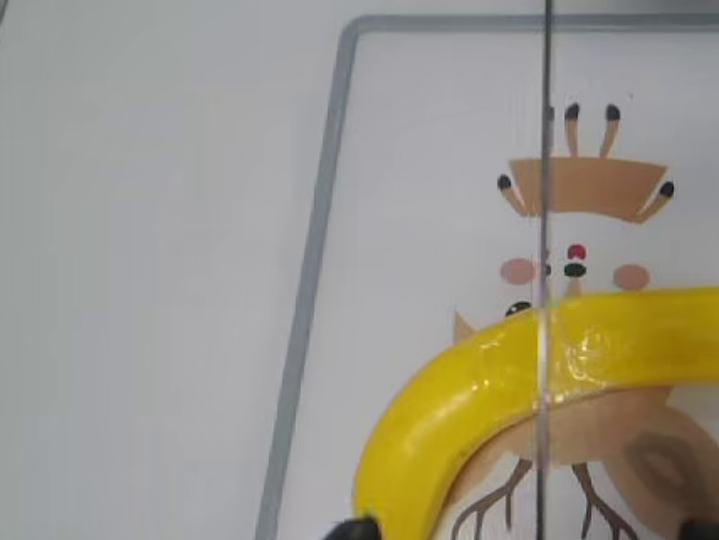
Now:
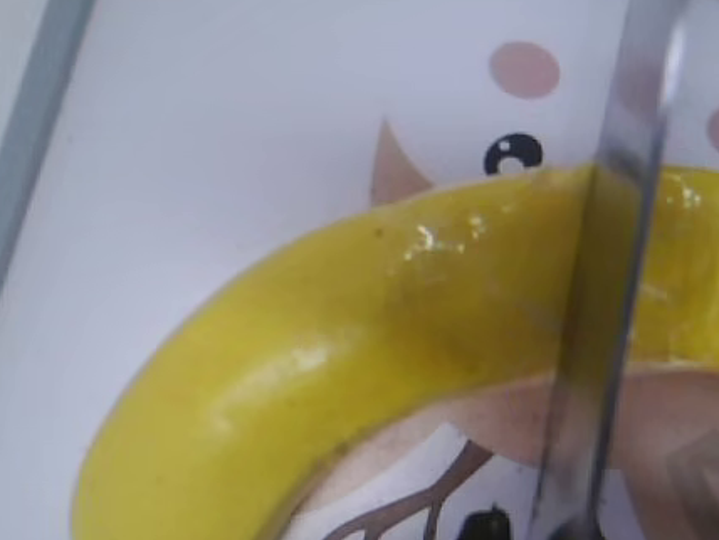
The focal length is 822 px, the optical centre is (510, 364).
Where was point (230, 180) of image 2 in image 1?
[391, 354]
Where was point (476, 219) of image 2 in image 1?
[490, 348]
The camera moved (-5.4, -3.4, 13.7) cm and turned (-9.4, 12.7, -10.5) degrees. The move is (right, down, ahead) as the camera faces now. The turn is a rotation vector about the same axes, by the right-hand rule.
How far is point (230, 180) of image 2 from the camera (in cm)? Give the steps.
Same point in image 1: (391, 354)
Lens distortion: small
With the camera's turn undone = (391, 354) rotated by (9.4, -12.7, 10.5) degrees = (209, 172)
Shift in x = 209 - 230 = -21 px
Pixels from centre = 209 - 510 = -301 px
Depth = (focal length × move right - pixels from centre × move ahead) / shift = (822 × (-5.4) - (-301) × 13.7) / (-21) = (-4438.8 - (-4123.7)) / (-21) = -315.1 / (-21) = 15.0 cm
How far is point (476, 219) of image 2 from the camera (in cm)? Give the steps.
Same point in image 1: (490, 348)
Lens distortion: small
With the camera's turn undone = (490, 348) rotated by (9.4, -12.7, 10.5) degrees = (319, 188)
Shift in x = 319 - 476 = -157 px
Pixels from centre = 319 - 510 = -191 px
Depth = (focal length × move right - pixels from centre × move ahead) / shift = (822 × (-5.4) - (-191) × 13.7) / (-157) = (-4438.8 - (-2616.7)) / (-157) = -1822.1 / (-157) = 11.6 cm
